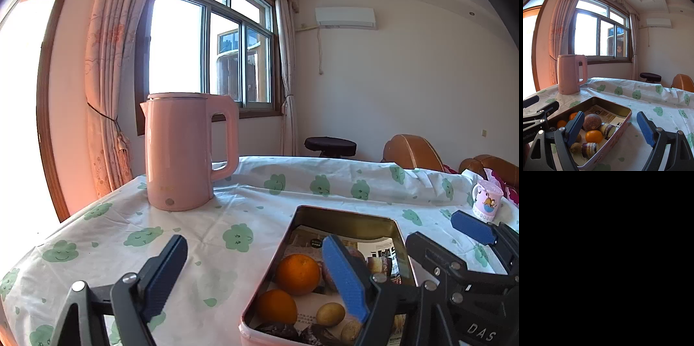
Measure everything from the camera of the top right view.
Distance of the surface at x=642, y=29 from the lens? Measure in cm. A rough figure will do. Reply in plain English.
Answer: Estimated at 199 centimetres.
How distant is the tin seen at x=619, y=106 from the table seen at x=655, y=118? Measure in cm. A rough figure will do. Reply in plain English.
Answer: About 14 centimetres, straight-line.
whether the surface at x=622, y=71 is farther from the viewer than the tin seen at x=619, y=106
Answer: yes
